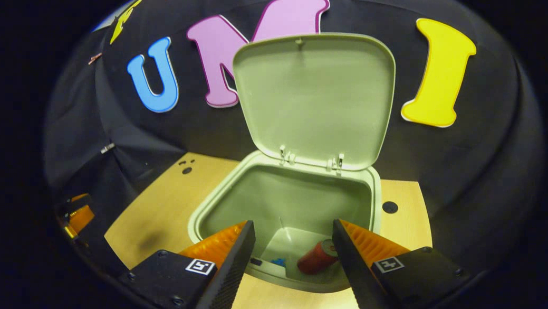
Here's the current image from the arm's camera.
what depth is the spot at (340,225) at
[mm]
129 mm.
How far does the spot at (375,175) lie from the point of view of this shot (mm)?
196 mm.
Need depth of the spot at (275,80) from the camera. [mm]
190 mm.
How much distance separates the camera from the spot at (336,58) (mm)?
139 mm.
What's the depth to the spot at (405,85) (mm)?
236 mm.
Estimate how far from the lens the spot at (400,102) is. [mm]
271 mm.
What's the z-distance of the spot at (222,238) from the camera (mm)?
112 mm.
